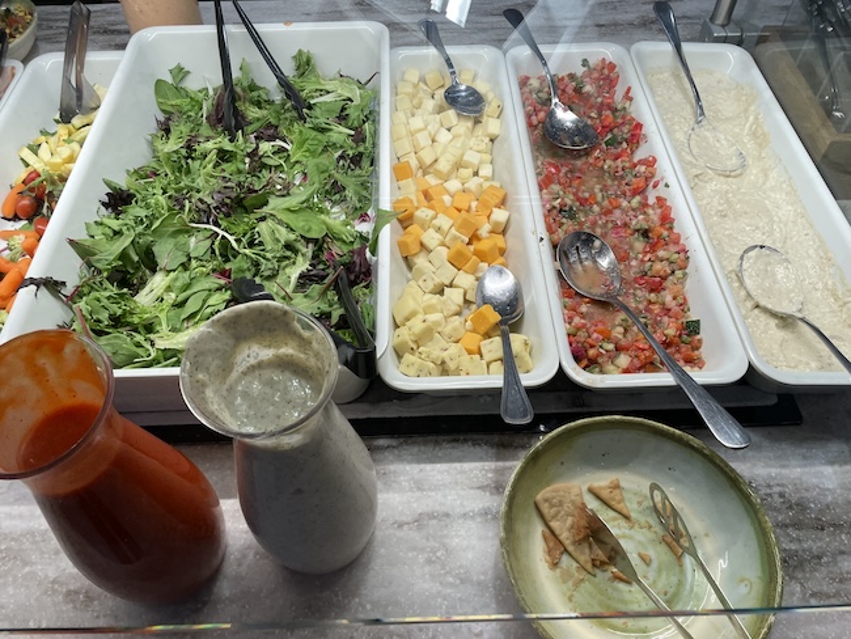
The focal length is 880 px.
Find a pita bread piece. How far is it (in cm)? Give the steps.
Position in the image: (567, 520)
Edges: (553, 485), (591, 574)
Size in the image = √((591 − 553)² + (574 − 485)²) = 97 px
True size ≈ 7.9 cm
Depth = focal length × true size / size in the image = 880 × 7.9 / 97 = 71.7 cm
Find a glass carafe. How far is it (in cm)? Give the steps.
Position in the image: (283, 432)
Edges: (233, 307), (341, 566)
Size in the image = √((341 − 233)² + (566 − 307)²) = 281 px
True size ≈ 19.9 cm
Depth = focal length × true size / size in the image = 880 × 19.9 / 281 = 62.3 cm
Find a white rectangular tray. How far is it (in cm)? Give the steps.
Position in the image: (513, 235)
Edges: (466, 46), (479, 389)
Size in the image = √((479 − 466)² + (389 − 46)²) = 343 px
True size ≈ 36.7 cm
Depth = focal length × true size / size in the image = 880 × 36.7 / 343 = 94.2 cm
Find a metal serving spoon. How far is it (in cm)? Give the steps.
Position in the image: (605, 286)
Edges: (566, 236), (741, 445)
Size in the image = √((741 − 566)² + (445 − 236)²) = 273 px
True size ≈ 28.9 cm
Depth = focal length × true size / size in the image = 880 × 28.9 / 273 = 93.2 cm
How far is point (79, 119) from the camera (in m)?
1.119
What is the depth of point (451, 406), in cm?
85.8
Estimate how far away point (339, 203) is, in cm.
102.4
